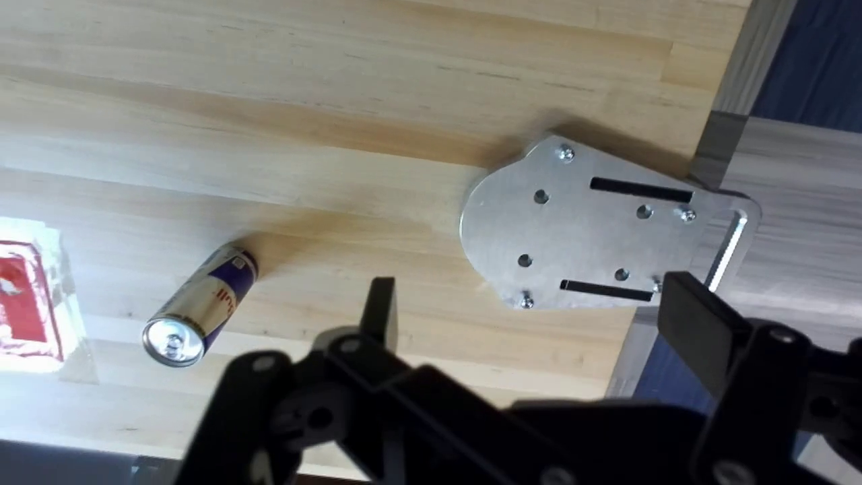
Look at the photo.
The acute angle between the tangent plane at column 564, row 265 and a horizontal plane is 0°.
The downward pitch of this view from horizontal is 64°.
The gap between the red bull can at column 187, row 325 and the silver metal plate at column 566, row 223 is 21.4 centimeters.
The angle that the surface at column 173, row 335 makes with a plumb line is 85°.
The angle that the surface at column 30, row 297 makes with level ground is 1°.
